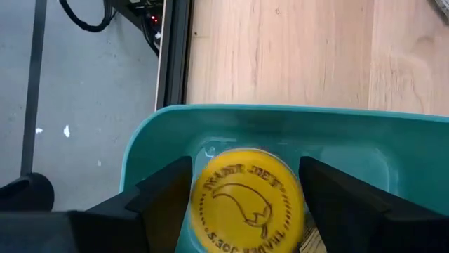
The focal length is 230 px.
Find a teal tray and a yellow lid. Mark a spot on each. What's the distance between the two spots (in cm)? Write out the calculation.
Teal tray: pixel (387, 147), depth ≈ 17.1 cm
Yellow lid: pixel (247, 204), depth ≈ 8.4 cm
Difference across the image ≈ 11.6 cm
Depth difference = 17.1 - 8.4 = 8.7 cm
Distance = √(difference across the image² + depth difference²) = √(11.6² + 8.7²) = 14.5 cm
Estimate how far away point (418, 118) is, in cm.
10.9
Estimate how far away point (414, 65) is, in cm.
17.6
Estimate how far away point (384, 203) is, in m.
0.06
